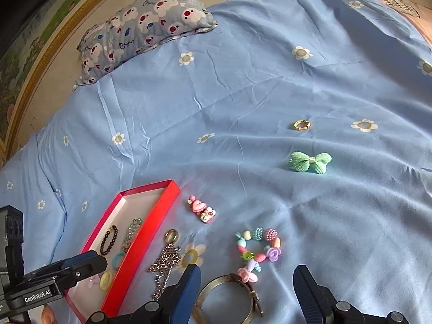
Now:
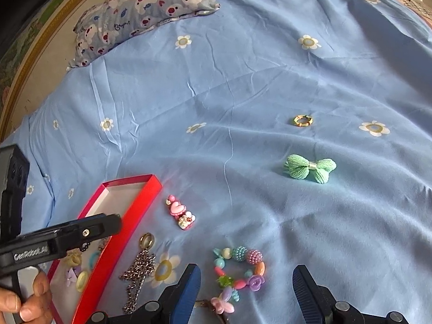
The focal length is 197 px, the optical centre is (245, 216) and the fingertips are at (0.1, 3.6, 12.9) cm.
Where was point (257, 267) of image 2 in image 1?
[274, 242]
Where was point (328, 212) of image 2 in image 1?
[328, 195]
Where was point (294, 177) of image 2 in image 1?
[297, 170]
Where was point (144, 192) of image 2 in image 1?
[164, 197]
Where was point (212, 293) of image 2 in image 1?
[237, 268]
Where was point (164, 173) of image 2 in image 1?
[181, 179]
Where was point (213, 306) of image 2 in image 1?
[239, 277]
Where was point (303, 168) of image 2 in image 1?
[304, 162]
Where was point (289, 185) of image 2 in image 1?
[294, 177]
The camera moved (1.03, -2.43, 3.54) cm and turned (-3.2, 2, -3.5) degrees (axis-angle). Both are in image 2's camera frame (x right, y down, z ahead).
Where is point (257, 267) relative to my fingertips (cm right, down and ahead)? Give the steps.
In image 1: (274, 242)
Lens distortion: small
Corrected for the turn = (274, 242) rotated by (3.2, -2, 3.5) degrees = (266, 232)
Disparity in y = 232 - 267 = -35 px
Pixels from centre = 232 - 216 = 16 px
Depth = (focal length × move down - pixels from centre × move ahead) / disparity = (197 × (-2.43) - 16 × 3.54) / (-35) = (-478.71 - 56.64) / (-35) = -535.35 / (-35) = 15.3 cm
Right of the camera = (x - centre x) × depth / focal length = (257 - 245) × 15.3 / 197 = 0.9 cm
Down from the camera = (y - centre y) × depth / focal length = (267 - 216) × 15.3 / 197 = 4.0 cm
From the fingertips = (right, down, depth) - fingertips = (0.9, 4.0, 15.3) - (0.1, 3.6, 12.9) = (0.8, 0.4, 2.4) cm
Would the fingertips close on that exact spot? no
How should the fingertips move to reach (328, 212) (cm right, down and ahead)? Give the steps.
In image 1: (328, 195)
Lens distortion: small
Corrected for the turn = (328, 195) rotated by (3.2, -2, 3.5) degrees = (322, 189)
Disparity in y = 189 - 212 = -23 px
Pixels from centre = 189 - 216 = -27 px
Depth = (focal length × move down - pixels from centre × move ahead) / disparity = (197 × (-2.43) - (-27) × 3.54) / (-23) = (-478.71 - (-95.58)) / (-23) = -383.13 / (-23) = 16.7 cm
Right of the camera ≈ 7.6 cm
Down from the camera ≈ -0.3 cm
From the fingertips = (right, down, depth) - fingertips = (7.6, -0.3, 16.7) - (0.1, 3.6, 12.9) = (7.5, -3.9, 3.8) cm
Would the fingertips close on that exact spot? no
